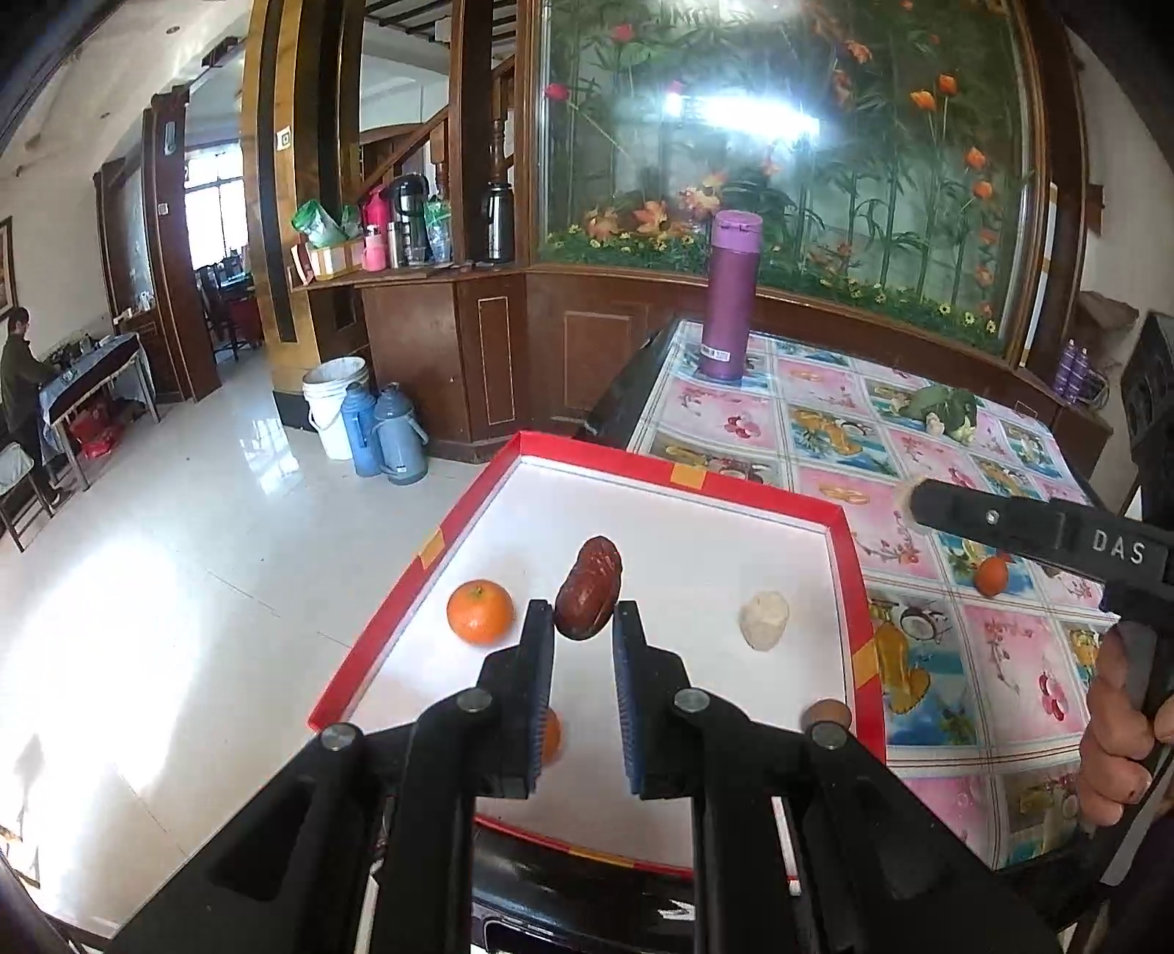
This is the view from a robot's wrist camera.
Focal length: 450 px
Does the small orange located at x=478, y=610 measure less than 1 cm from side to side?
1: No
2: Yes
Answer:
1
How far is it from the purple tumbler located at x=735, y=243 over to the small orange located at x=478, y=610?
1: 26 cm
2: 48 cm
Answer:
2
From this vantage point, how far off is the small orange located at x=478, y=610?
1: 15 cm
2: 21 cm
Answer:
2
